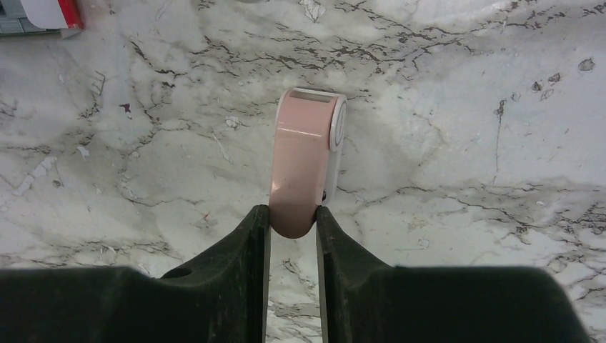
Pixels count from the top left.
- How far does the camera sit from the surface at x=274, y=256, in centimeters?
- Around 20.5 centimeters
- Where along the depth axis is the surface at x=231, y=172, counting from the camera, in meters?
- Around 0.181 meters
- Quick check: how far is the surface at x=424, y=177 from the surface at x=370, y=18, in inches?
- Around 3.3 inches
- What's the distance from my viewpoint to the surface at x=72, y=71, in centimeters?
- Around 16.7 centimeters
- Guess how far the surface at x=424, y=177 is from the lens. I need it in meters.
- Around 0.165 meters
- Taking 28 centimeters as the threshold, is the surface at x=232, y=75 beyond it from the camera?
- No
